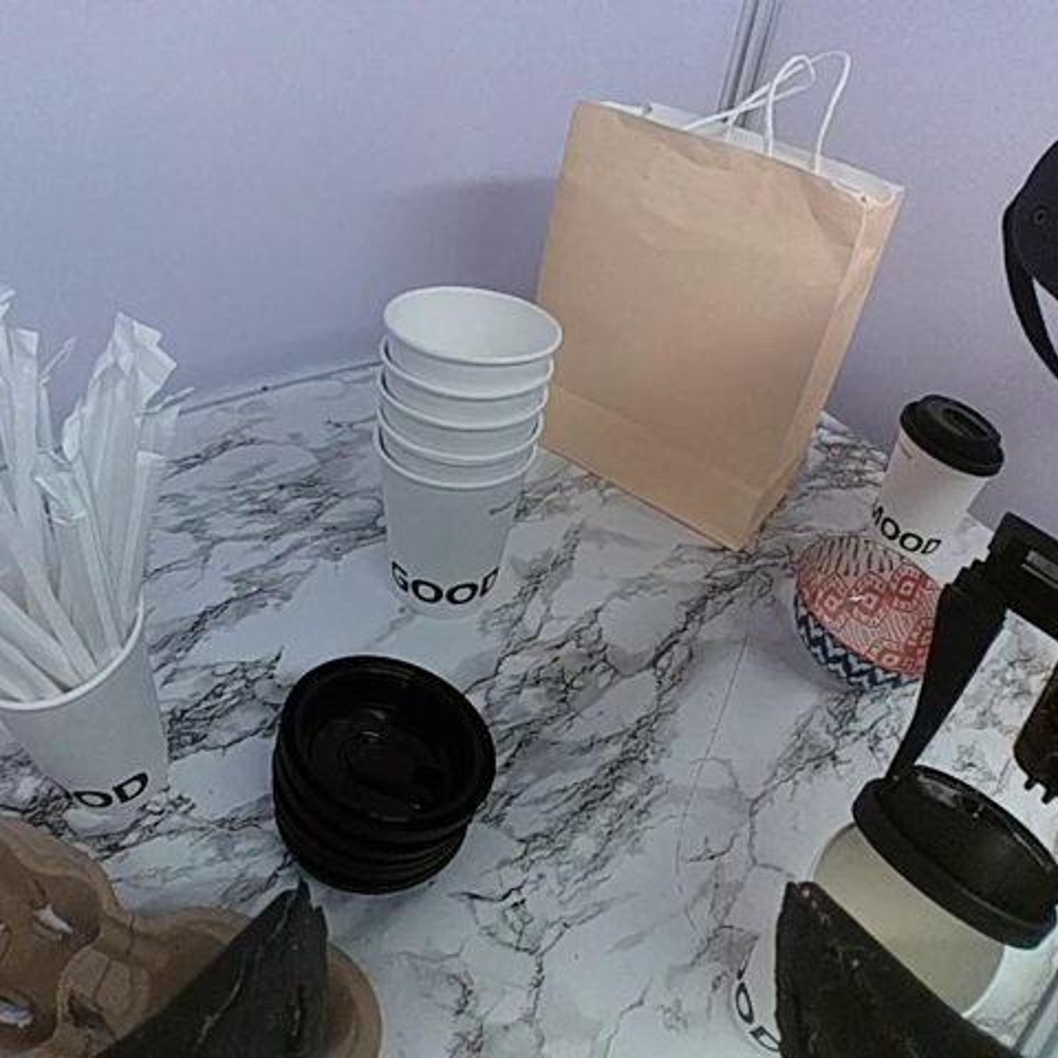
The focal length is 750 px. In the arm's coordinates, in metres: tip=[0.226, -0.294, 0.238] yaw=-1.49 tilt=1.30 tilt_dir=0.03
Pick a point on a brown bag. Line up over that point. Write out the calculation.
Brown bag: pixel (706, 298)
Where the gripper would land: below the image
Gap right in the image ≈ 0.116 m
Gap up in the image ≈ 0.410 m
Image right, in the arm's axes = (cos(yaw), sin(yaw)) = (cos(-1.49), sin(-1.49)) = (0.081, -0.997)
Image up, in the arm's axes = (-sin(yaw), cos(yaw)) = (0.997, 0.081)
Move = gap right × image right + gap up × image up = 0.116 × (0.081, -0.997) + 0.410 × (0.997, 0.081) = (0.418, -0.082) m
New position = tip + move = (0.226, -0.294) + (0.418, -0.082) = (0.644, -0.376) m
Distance to move = √(0.418² + (-0.082)²) = 0.426 m
Lined up to begin with (within 0.02 m)? 0.426 ≥ 0.02, so no
